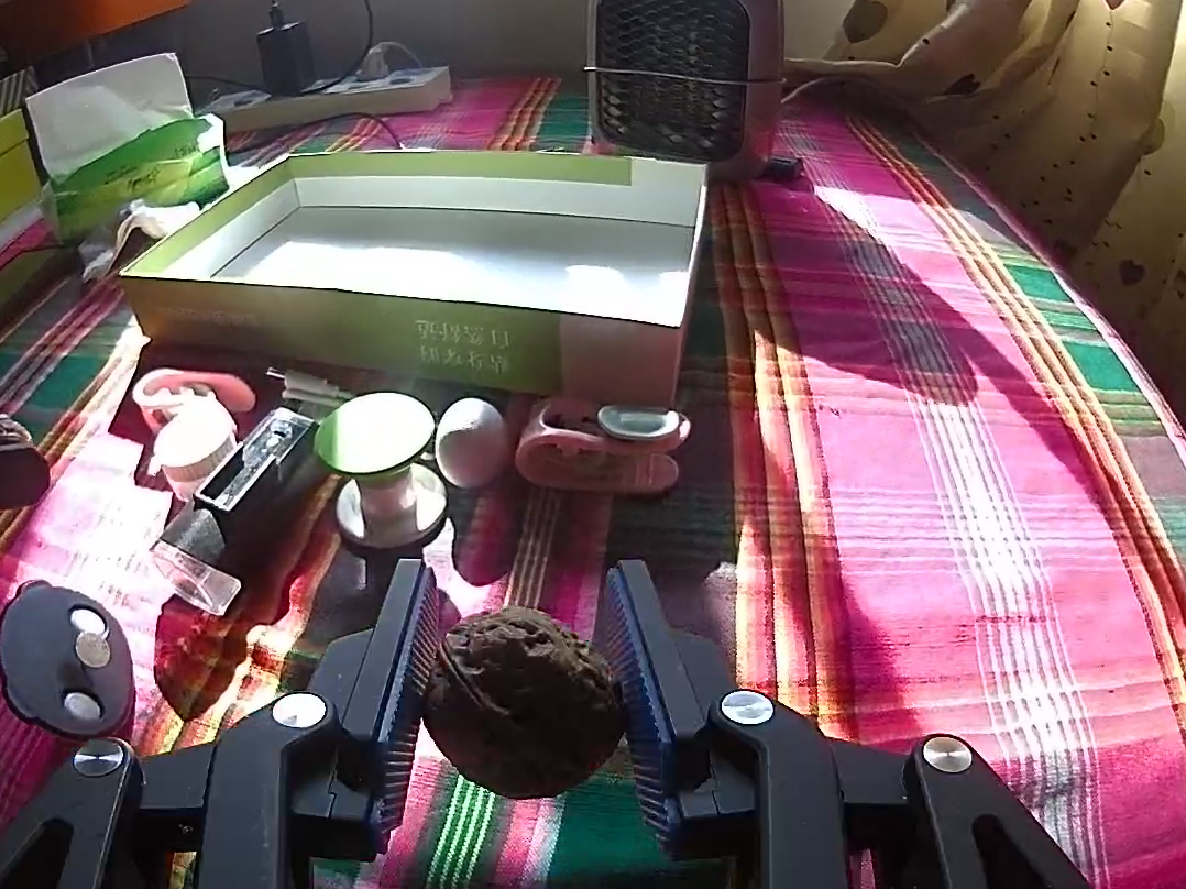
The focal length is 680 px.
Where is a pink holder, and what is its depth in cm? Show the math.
Pixel: (570, 449)
Edges: (596, 491), (606, 408)
Apparent size = √((606 − 596)² + (491 − 408)²) = 84 px
Real size ≈ 2.5 cm
Depth = focal length × real size / apparent size = 680 × 2.5 / 84 = 20.2 cm
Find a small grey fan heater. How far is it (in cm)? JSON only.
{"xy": [680, 32], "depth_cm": 32.2}
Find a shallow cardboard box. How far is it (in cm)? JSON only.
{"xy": [491, 270], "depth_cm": 30.2}
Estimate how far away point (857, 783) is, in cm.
6.2
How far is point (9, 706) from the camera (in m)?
0.118
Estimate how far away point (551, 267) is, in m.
0.299
